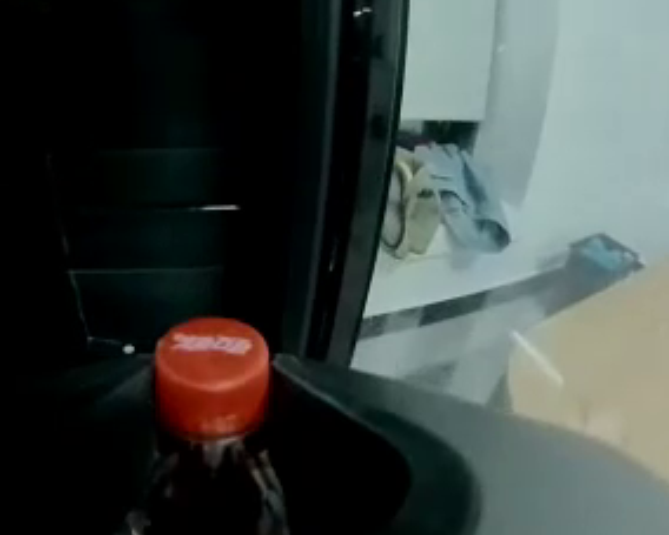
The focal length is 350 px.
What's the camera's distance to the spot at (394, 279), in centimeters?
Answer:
roughly 108.2 centimeters
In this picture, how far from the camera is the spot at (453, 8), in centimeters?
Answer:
roughly 92.0 centimeters
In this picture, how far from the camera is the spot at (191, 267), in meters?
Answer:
roughly 0.599 meters
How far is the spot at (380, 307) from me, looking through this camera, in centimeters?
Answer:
roughly 111.6 centimeters
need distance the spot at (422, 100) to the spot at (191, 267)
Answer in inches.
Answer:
roughly 33.3 inches
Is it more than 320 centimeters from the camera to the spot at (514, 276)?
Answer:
no
